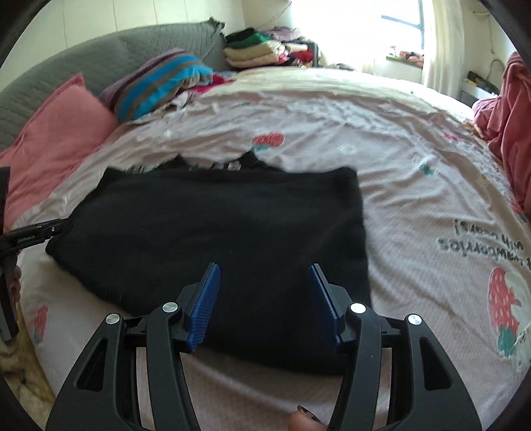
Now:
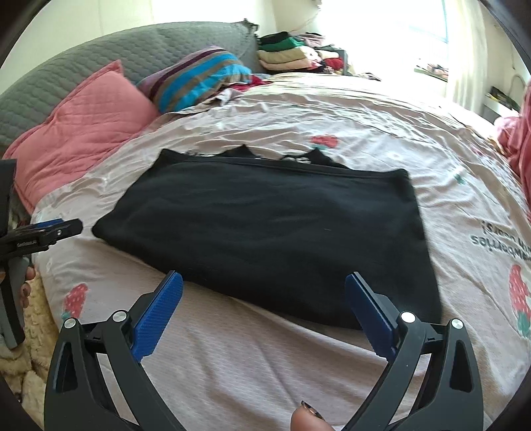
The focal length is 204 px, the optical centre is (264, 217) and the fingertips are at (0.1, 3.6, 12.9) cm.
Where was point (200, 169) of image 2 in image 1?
[134, 186]
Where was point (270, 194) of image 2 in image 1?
[191, 211]
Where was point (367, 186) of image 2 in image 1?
[300, 192]
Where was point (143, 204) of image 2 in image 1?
[84, 228]
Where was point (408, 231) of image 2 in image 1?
[340, 248]
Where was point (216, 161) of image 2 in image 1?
[149, 176]
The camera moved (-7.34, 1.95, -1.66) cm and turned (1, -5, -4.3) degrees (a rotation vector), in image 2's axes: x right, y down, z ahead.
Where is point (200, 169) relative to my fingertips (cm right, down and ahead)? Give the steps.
Match in image 1: (134, 186)
Lens distortion: too large to triangulate
Depth by eye ≈ 30.6 cm
Right of the camera ≈ -10.1 cm
Down from the camera ≈ -7.7 cm
Offset = (right, down, depth) - fingertips = (-10.1, -7.7, 30.6) - (0.1, 3.6, 12.9) = (-10.2, -11.3, 17.7) cm
Would closing now pinch that exact spot? no
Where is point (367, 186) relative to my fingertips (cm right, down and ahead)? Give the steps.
Match in image 1: (300, 192)
Lens distortion: too large to triangulate
Depth by eye ≈ 24.0 cm
Right of the camera ≈ 13.6 cm
Down from the camera ≈ -4.1 cm
Offset = (right, down, depth) - fingertips = (13.6, -4.1, 24.0) - (0.1, 3.6, 12.9) = (13.5, -7.7, 11.1) cm
Would closing now pinch that exact spot? no
